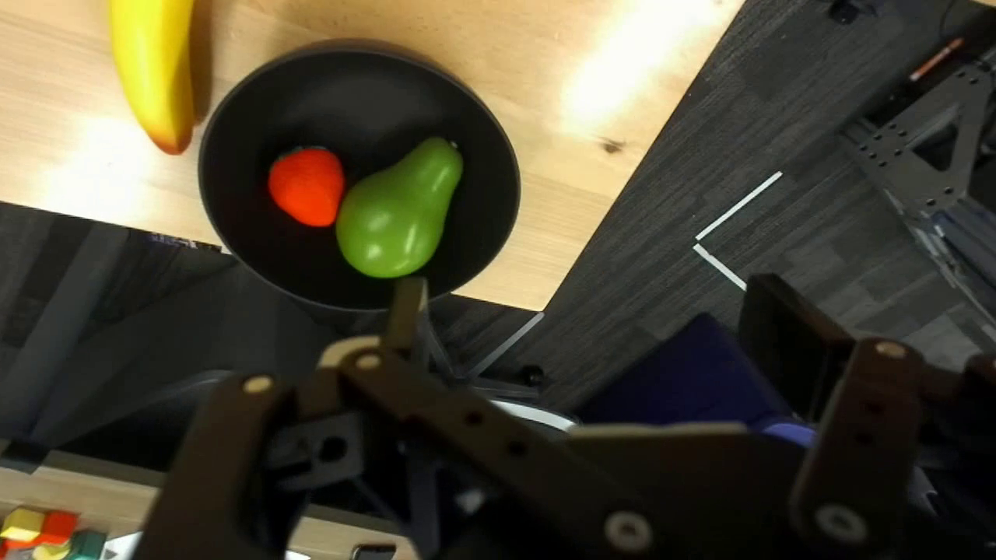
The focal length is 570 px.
Operator: How about the red strawberry at (306, 187), does it exceed 3 in across? (Y/N)
Robot: N
Operator: need width of the green pear at (398, 214)
Answer in inches. Leave out the unit.
Robot: 2.5
Operator: Estimate depth: the green pear at (398, 214). Answer in inches. Leave out the unit.
Robot: 14.2
Operator: how far is the black bowl at (350, 89) from the red strawberry at (306, 187) in real life
Answer in inches. Leave out the unit.
Robot: 2.6
